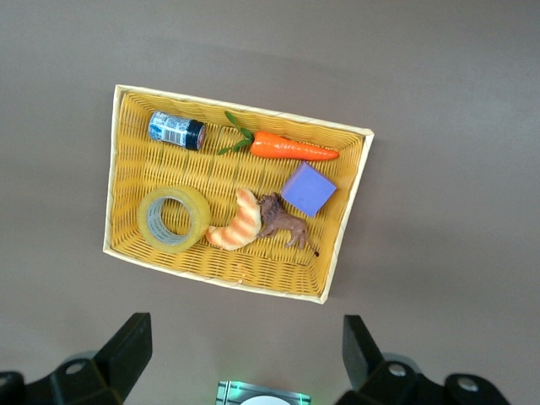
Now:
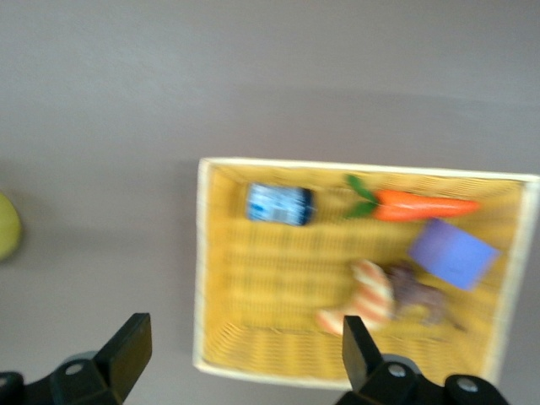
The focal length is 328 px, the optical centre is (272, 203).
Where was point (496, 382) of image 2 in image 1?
[348, 308]
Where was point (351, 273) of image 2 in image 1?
[235, 198]
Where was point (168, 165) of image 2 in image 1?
[102, 93]
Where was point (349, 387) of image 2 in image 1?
[213, 280]
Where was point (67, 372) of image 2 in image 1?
on the gripper
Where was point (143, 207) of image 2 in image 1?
[81, 123]
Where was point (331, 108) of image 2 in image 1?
[229, 62]
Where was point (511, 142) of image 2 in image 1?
[372, 108]
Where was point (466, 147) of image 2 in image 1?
[335, 107]
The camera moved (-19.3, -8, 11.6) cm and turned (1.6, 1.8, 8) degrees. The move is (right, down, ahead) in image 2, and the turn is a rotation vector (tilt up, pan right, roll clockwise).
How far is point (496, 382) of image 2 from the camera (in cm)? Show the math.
Same point in image 1: (348, 308)
Lens distortion: small
Corrected for the turn = (348, 308) rotated by (-1.6, -1.8, -8) degrees = (352, 306)
Parallax in x = 352 - 496 = -144 px
Pixels from centre = 352 - 272 = 80 px
Depth = (focal length · move right - pixels from centre · move ahead) / parallax = (328 · (-19.3) - 80 · 11.6) / (-144) = (-6330.4 - 928) / (-144) = -7258.4 / (-144) = 50.4 cm
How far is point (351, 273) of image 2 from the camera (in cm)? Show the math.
Same point in image 1: (235, 198)
Lens distortion: small
Corrected for the turn = (235, 198) rotated by (-1.6, -1.8, -8) degrees = (225, 213)
Parallax in x = 225 - 351 = -126 px
Pixels from centre = 225 - 272 = -47 px
Depth = (focal length · move right - pixels from centre · move ahead) / parallax = (328 · (-19.3) - (-47) · 11.6) / (-126) = (-6330.4 - (-545.2)) / (-126) = -5785.2 / (-126) = 45.9 cm
